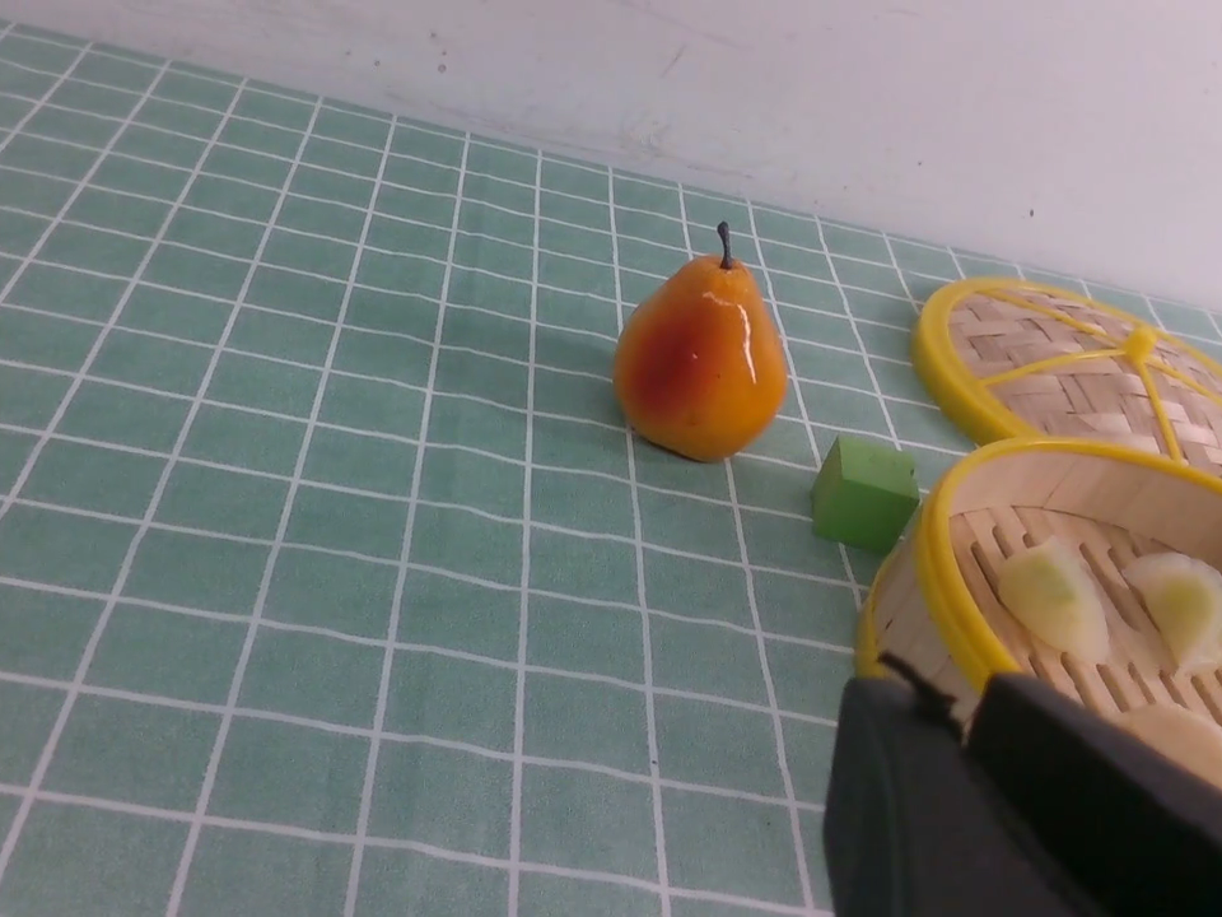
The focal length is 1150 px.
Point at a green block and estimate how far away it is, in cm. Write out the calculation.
Position in the image: (864, 492)
Edge pixels: (851, 544), (880, 444)
Apparent span = √((880 - 851)² + (544 - 444)²) = 104 px
Actual span ≈ 4.6 cm
Depth = focal length · actual span / apparent span = 1150 · 4.6 / 104 = 50.9 cm
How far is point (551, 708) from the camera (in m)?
0.398
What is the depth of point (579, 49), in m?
0.694
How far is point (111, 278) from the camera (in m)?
0.527
